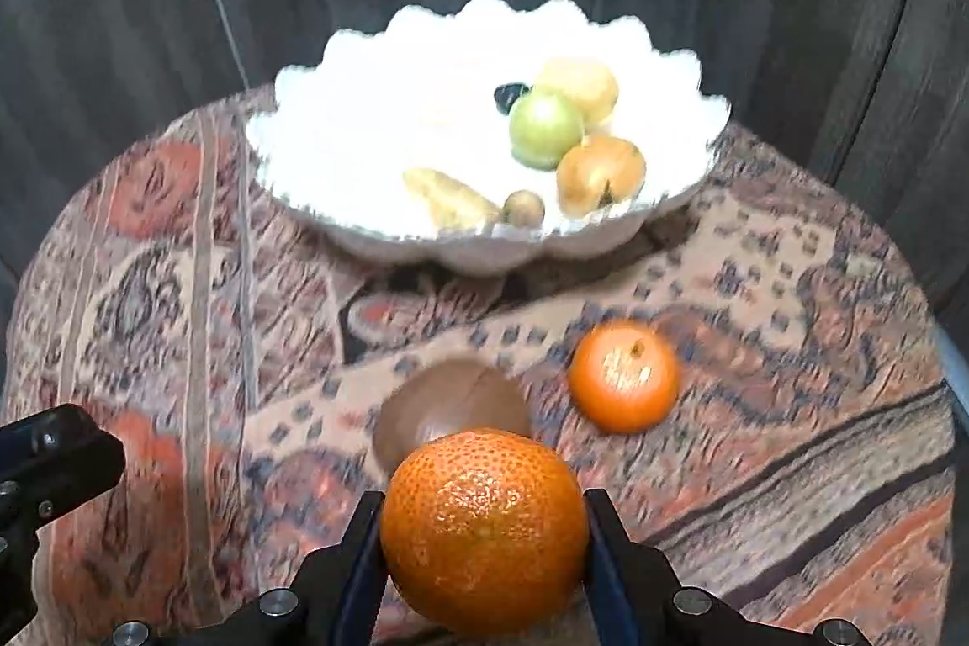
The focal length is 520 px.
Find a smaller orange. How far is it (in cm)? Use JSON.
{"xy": [627, 370], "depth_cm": 20.2}
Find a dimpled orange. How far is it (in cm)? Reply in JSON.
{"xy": [482, 510], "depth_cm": 9.2}
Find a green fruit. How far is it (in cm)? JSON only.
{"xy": [542, 119], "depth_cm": 28.4}
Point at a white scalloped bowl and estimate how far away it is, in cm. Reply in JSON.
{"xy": [393, 101], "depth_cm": 34.8}
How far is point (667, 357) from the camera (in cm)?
20.4
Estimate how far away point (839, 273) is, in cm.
26.5
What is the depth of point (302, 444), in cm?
22.8
